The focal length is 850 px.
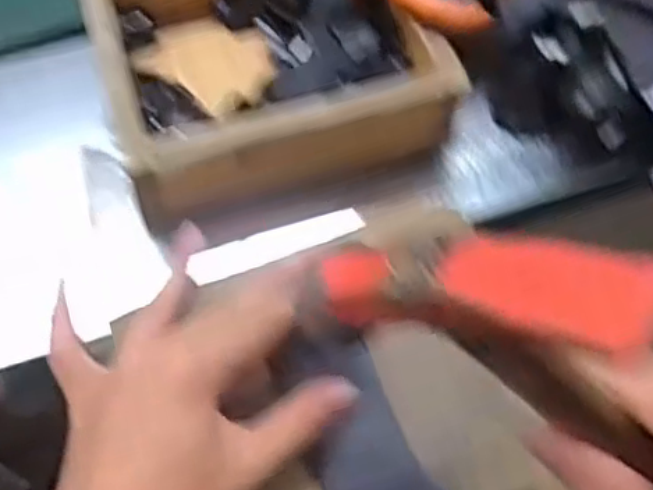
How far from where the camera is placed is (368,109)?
446 millimetres

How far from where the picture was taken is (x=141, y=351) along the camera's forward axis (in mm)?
369

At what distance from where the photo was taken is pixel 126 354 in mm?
369

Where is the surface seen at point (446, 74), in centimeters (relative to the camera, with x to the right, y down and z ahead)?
(6.0, -8.7, 44.2)

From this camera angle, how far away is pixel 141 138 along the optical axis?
419 millimetres

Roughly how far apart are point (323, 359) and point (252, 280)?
0.05m

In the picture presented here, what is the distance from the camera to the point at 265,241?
1.405 feet

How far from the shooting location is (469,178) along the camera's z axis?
52.1 centimetres

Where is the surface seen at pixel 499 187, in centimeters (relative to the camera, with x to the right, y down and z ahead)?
(10.2, -3.4, 52.0)

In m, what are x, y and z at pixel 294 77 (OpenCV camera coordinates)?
(-0.019, -0.094, 0.481)

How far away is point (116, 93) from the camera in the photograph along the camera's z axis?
437 millimetres

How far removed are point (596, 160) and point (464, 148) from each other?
0.246 ft

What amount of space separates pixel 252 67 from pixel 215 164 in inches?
4.33

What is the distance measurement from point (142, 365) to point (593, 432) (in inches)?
7.50

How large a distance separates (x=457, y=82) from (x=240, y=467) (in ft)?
0.73

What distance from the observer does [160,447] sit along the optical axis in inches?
13.28

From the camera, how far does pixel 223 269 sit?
1.363ft

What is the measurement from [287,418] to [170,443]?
0.168ft
